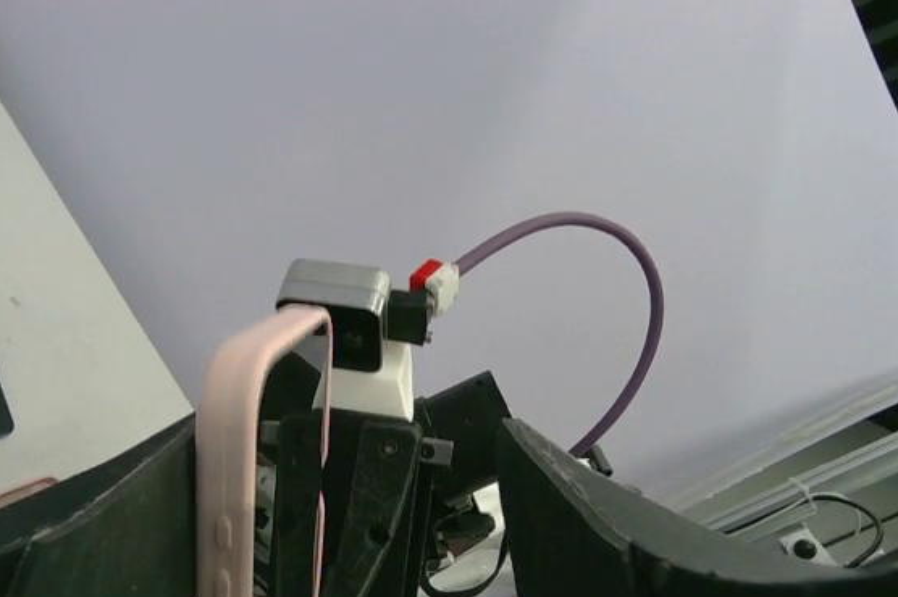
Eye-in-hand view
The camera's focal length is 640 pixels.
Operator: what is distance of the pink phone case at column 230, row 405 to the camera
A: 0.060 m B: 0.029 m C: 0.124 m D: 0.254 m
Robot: C
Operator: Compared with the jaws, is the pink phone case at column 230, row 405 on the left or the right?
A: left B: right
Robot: A
